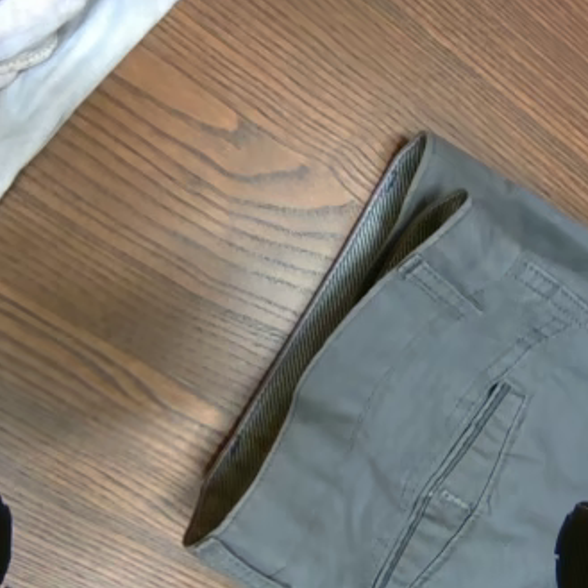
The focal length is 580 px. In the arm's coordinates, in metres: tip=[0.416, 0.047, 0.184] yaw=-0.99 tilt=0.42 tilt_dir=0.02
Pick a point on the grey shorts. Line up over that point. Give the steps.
Grey shorts: pixel (506, 381)
Spot straight below the gripper: (194, 348)
Offset right in the picture ≈ 0.166 m
Offset up in the picture ≈ -0.022 m
Picture right, in the arm's axes = (cos(yaw), sin(yaw)) = (cos(-0.99), sin(-0.99)) = (0.549, -0.836)
Picture up, in the arm's axes = (-sin(yaw), cos(yaw)) = (0.836, 0.549)
Move = offset right × picture right + offset up × picture up = 0.166 × (0.549, -0.836) + (-0.022) × (0.836, 0.549) = (0.073, -0.151) m
Target = tip + move = (0.416, 0.047) + (0.073, -0.151) = (0.489, -0.104) m
Distance to move = √(0.073² + (-0.151)²) = 0.168 m
Lined up already (within 0.02 m)? 0.168 ≥ 0.02, so no
